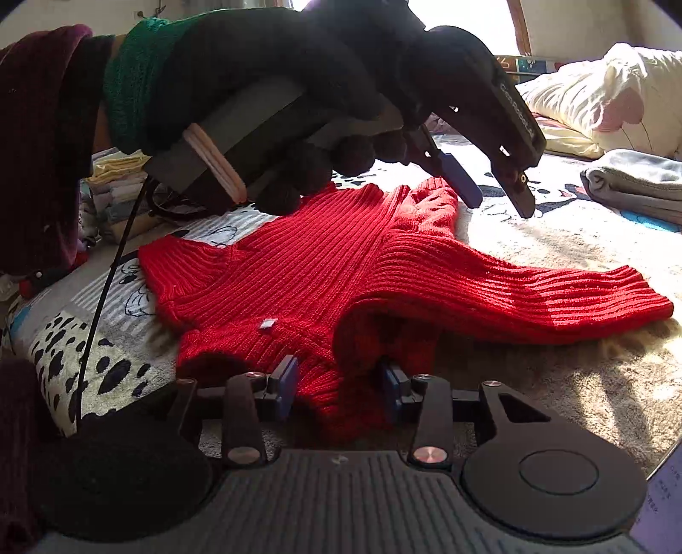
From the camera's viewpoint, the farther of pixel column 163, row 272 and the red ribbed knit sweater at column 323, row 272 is pixel column 163, row 272.
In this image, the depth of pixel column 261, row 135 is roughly 4 in.
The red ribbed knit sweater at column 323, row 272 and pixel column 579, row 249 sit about 10 in from each other.
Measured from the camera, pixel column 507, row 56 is 44 in away.
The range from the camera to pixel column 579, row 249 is 9 in.
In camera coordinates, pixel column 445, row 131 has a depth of 45 in.
